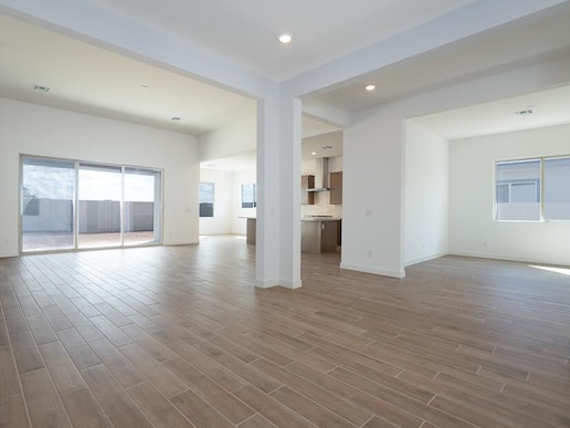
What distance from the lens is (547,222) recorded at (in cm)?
695

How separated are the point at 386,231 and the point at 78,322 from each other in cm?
456

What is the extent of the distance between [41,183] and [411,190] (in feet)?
26.9

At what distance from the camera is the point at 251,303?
3464mm

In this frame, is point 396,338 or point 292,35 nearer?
point 396,338

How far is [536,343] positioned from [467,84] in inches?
138

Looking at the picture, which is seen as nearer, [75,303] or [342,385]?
[342,385]

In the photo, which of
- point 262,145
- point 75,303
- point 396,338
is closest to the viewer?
point 396,338

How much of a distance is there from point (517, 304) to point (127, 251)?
24.9ft

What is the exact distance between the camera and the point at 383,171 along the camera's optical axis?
5.35m

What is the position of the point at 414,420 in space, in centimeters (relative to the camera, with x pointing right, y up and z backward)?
(65, -105, -159)

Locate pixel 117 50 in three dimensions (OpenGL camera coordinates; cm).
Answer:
(-167, 162, -284)

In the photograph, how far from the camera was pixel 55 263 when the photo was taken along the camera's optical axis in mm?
5398

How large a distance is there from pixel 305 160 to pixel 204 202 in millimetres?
4784

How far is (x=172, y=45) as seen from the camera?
319 cm

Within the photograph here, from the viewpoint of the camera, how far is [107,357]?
207cm

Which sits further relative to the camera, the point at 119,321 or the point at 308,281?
the point at 308,281

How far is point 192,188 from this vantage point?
9.11 metres

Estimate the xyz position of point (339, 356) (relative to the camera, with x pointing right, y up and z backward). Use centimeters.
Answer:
(39, -105, -225)

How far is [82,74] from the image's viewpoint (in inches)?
182

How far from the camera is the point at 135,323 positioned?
2.72 metres

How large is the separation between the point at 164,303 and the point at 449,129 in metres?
6.90

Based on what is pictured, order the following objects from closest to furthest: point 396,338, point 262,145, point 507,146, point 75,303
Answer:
point 396,338 → point 75,303 → point 262,145 → point 507,146
